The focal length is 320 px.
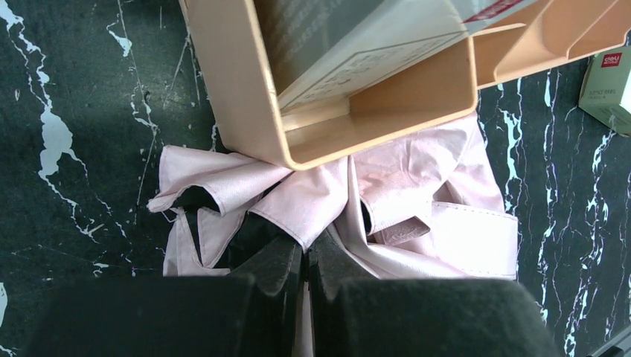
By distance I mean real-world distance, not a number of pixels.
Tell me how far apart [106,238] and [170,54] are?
0.307ft

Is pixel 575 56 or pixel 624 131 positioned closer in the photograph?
pixel 575 56

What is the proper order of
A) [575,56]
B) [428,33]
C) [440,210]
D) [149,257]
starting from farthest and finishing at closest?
[575,56] → [149,257] → [440,210] → [428,33]

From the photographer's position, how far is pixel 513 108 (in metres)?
0.27

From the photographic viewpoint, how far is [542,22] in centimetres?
23.1

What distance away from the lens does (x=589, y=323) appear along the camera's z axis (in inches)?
15.85

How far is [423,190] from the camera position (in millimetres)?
125

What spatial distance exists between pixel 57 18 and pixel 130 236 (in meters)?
0.10

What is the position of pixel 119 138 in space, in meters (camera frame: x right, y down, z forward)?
(-0.089, -0.020, 0.149)

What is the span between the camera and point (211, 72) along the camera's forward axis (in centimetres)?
14.1

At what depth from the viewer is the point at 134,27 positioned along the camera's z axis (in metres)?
0.14

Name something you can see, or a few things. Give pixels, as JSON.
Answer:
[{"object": "flat stitched pink band", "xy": [469, 226]}]

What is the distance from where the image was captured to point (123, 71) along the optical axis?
146 millimetres

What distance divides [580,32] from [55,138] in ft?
1.04

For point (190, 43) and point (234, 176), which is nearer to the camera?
point (234, 176)

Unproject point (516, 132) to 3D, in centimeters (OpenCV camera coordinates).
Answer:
(18.2, -4.3, 28.0)

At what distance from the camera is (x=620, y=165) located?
376 millimetres

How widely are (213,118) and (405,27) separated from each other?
0.393 ft
